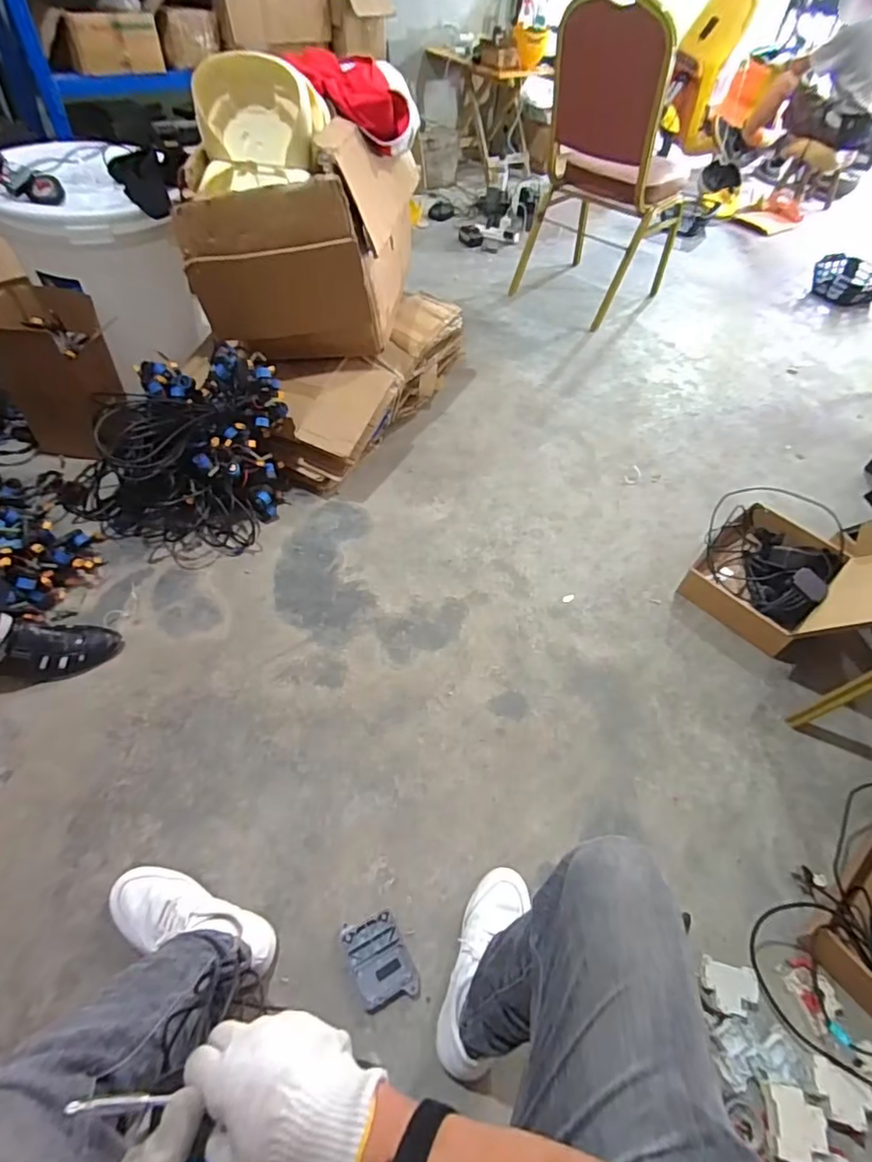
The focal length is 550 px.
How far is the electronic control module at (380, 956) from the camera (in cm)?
82.8
